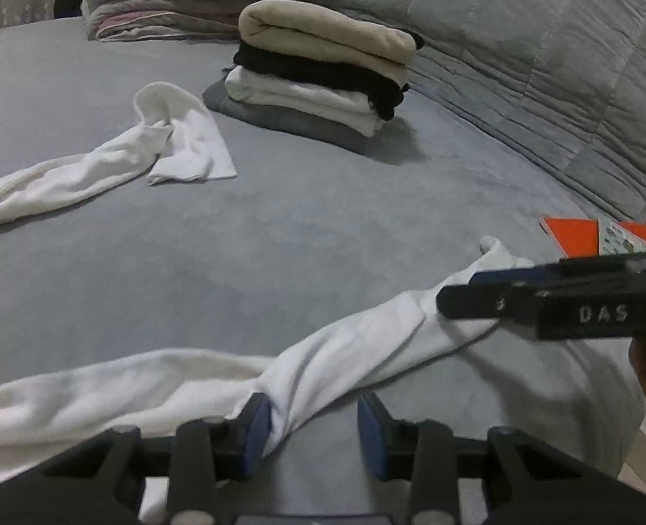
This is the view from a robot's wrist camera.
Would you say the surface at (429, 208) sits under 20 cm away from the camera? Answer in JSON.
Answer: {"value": false}
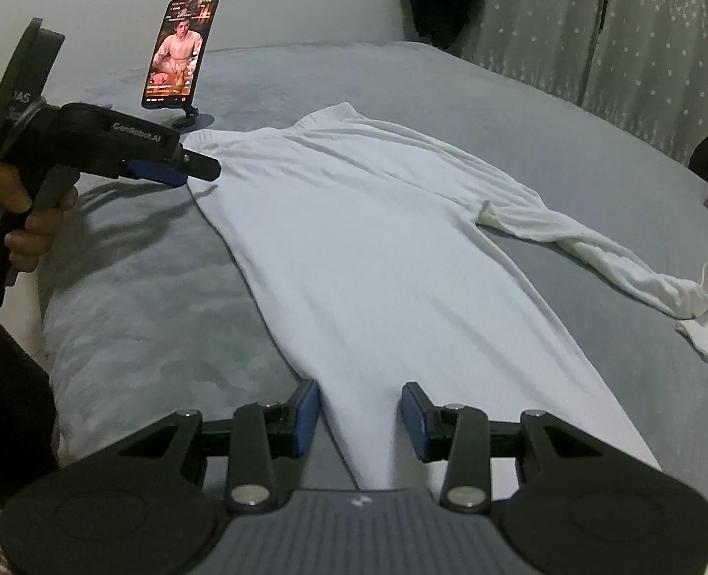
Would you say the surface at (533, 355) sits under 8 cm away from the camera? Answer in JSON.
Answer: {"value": false}
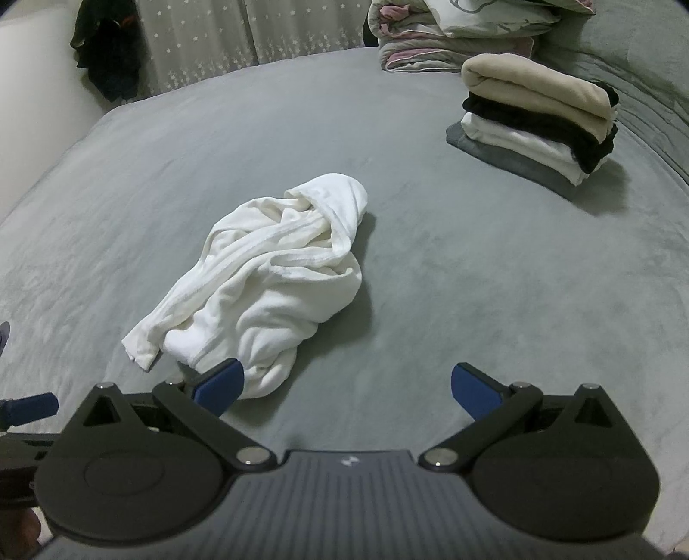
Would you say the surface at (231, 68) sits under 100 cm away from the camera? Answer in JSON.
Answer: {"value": false}
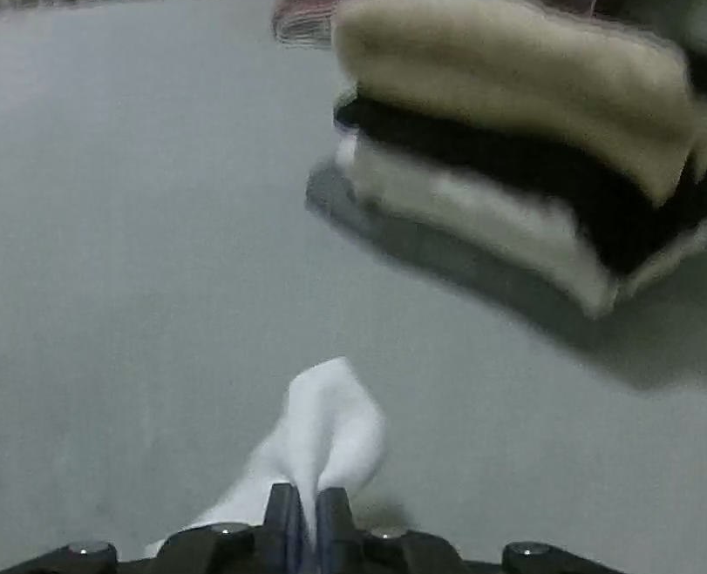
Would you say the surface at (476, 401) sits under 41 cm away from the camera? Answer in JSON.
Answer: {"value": true}
